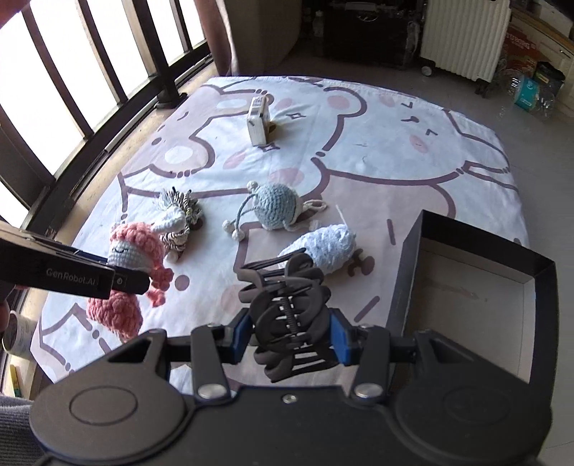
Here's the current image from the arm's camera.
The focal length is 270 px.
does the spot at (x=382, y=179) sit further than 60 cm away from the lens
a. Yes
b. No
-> b. No
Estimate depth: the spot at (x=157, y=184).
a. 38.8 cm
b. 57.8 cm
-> a. 38.8 cm
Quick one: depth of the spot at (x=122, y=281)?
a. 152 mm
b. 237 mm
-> a. 152 mm
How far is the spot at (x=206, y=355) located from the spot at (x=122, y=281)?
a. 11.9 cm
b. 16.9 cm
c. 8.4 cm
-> a. 11.9 cm
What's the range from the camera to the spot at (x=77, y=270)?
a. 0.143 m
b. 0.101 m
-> b. 0.101 m
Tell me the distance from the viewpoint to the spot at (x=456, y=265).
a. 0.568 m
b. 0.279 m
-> b. 0.279 m
